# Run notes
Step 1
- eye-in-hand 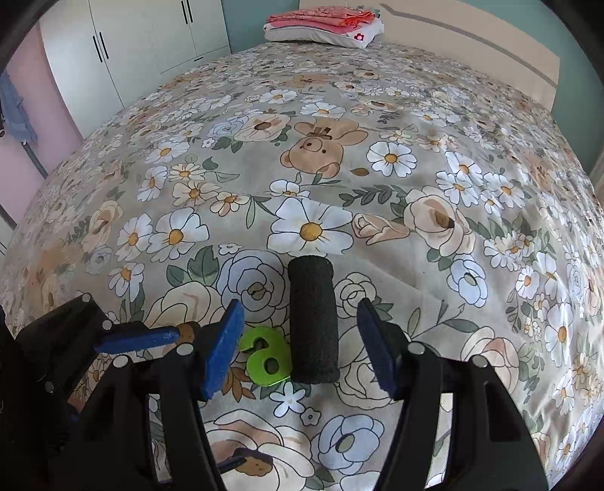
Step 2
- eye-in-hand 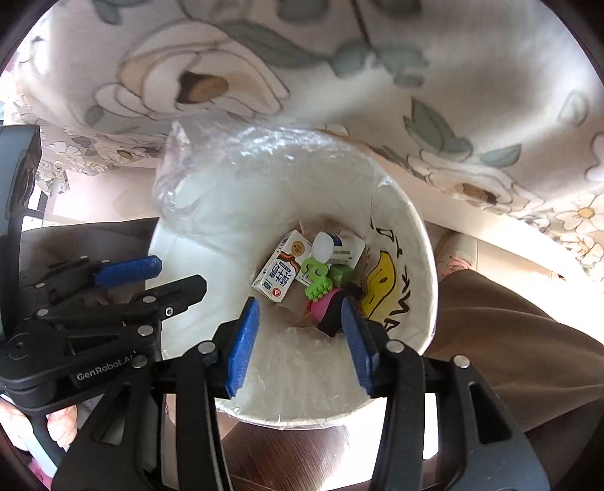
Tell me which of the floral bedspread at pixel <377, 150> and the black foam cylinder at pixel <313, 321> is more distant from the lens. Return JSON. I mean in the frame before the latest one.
{"estimate": "floral bedspread"}

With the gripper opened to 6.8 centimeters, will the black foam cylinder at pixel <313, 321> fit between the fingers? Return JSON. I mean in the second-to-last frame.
{"estimate": true}

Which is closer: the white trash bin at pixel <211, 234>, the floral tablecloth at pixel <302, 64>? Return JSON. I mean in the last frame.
{"estimate": "floral tablecloth"}

